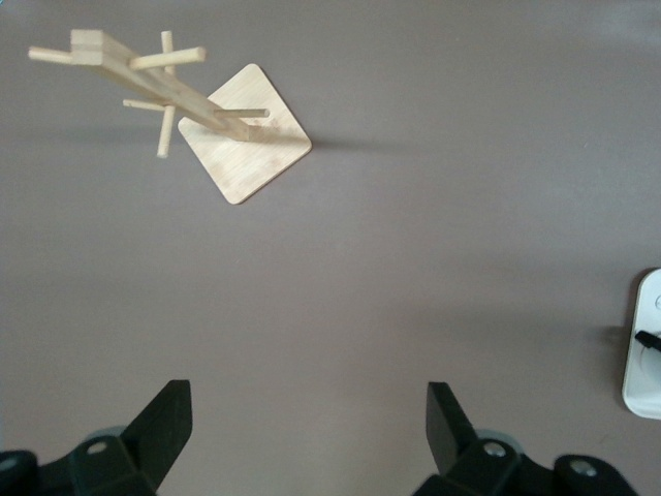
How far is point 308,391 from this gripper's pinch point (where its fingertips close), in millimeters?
516

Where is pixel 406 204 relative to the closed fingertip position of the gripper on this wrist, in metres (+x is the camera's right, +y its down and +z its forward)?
(0.120, -0.135, 0.441)

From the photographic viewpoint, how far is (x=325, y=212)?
62.3 cm

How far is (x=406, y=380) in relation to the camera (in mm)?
630

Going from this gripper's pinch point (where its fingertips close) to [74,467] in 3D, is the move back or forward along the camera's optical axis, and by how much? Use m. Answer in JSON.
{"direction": "back", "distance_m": 0.066}

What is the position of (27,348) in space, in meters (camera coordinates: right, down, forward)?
(-0.552, 0.174, 0.715)

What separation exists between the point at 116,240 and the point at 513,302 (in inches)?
25.57

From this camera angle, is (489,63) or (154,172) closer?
(489,63)

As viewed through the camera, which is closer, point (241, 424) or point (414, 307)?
point (414, 307)

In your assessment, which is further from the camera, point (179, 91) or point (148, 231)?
point (148, 231)

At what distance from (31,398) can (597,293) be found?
96.9 cm

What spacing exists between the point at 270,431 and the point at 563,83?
69.9 centimetres

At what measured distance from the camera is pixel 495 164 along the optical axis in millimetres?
583

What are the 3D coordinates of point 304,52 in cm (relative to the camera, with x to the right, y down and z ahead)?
(-4.5, -30.4, 60.5)

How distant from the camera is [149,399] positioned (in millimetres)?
692

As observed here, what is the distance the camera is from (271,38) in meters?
0.609

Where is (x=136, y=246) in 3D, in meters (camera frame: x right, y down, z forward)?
(-0.331, -0.010, 0.669)

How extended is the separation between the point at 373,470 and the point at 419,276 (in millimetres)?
329

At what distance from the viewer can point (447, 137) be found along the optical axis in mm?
589

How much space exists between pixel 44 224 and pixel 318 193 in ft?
1.588

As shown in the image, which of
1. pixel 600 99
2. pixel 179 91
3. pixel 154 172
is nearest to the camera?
pixel 179 91

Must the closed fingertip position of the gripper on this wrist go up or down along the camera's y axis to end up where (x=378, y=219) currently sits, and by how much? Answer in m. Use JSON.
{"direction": "up", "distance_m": 0.112}

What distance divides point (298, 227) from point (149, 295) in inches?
11.17

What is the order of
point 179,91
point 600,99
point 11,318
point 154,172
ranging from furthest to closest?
point 11,318
point 154,172
point 600,99
point 179,91

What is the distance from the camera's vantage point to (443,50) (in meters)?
0.579

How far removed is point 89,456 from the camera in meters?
0.101

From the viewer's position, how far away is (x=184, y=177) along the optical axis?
64.8 cm
